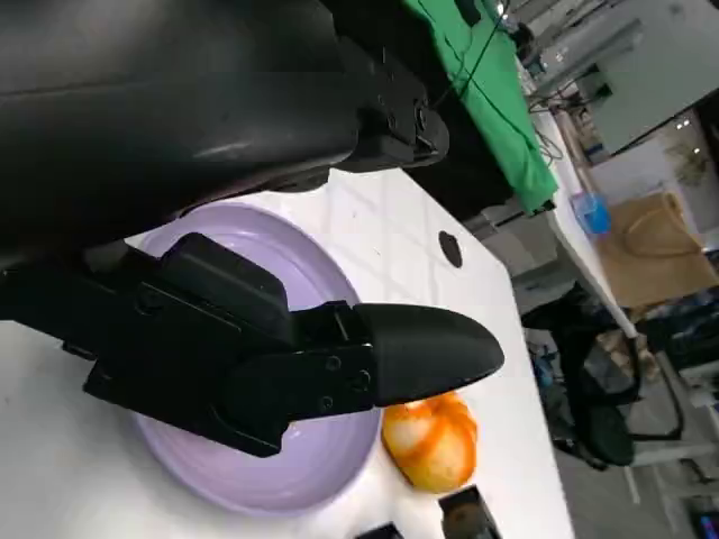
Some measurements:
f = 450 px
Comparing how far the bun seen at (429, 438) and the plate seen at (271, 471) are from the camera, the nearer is the plate.
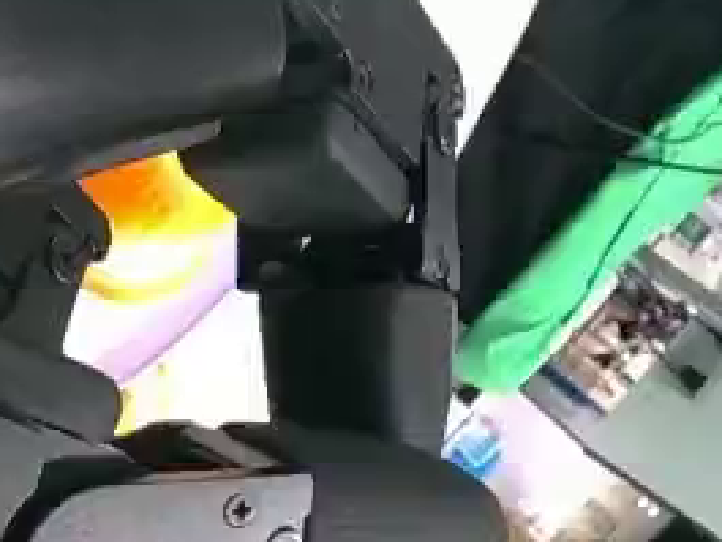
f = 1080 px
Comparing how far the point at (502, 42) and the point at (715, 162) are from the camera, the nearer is the point at (502, 42).
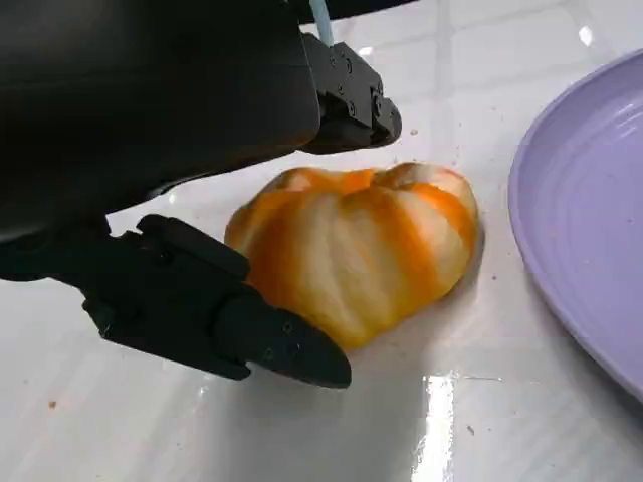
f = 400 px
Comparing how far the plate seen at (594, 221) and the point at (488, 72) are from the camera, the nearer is the plate seen at (594, 221).
